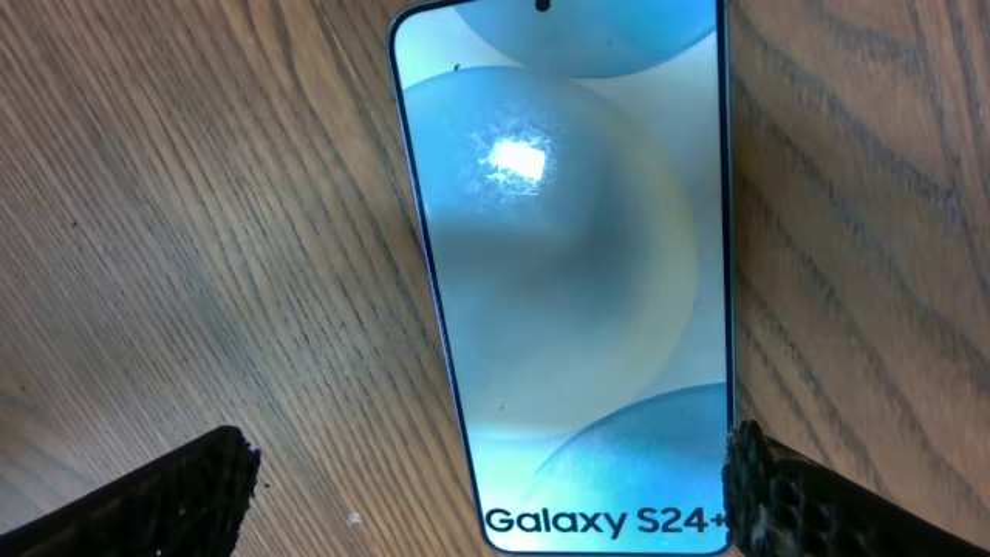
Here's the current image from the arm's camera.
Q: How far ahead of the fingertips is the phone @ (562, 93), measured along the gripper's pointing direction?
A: 48mm
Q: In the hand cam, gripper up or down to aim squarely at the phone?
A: Up
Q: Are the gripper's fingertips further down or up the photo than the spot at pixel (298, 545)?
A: Up
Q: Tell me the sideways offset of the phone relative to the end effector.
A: 15mm right
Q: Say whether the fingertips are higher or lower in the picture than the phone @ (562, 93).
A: Lower
